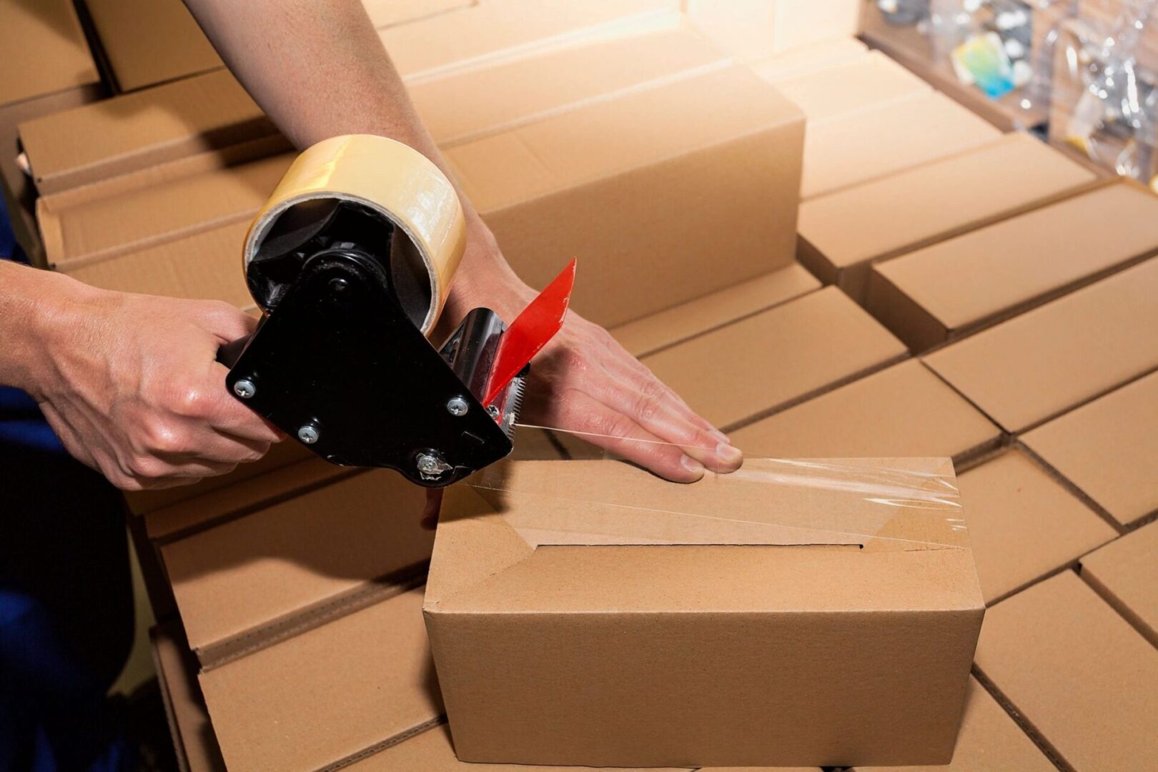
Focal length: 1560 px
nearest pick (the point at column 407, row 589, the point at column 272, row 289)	point at column 272, row 289
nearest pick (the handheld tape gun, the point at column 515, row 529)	handheld tape gun
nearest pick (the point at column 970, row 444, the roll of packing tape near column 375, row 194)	roll of packing tape near column 375, row 194
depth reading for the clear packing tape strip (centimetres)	83
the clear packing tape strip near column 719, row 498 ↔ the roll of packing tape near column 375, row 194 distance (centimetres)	26
